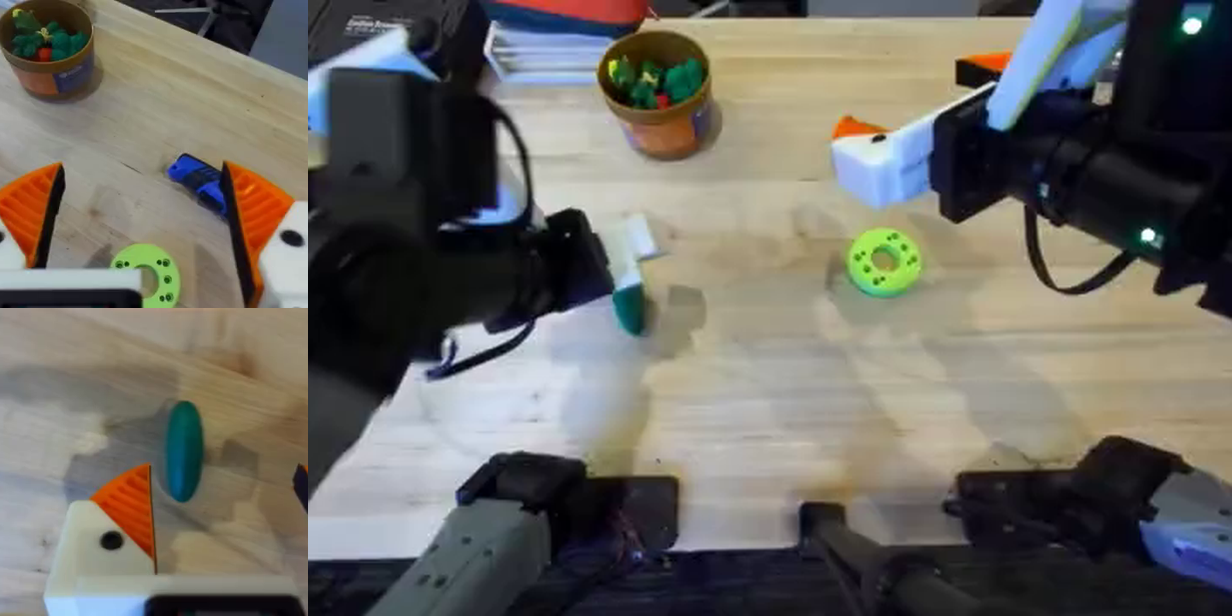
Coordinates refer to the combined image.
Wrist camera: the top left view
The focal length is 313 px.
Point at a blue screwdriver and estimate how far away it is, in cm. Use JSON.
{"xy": [198, 178], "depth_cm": 42.8}
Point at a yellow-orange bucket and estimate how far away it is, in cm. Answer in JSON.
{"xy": [46, 47], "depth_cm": 47.2}
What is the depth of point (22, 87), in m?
0.519
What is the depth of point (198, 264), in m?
0.407
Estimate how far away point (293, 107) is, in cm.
54.3
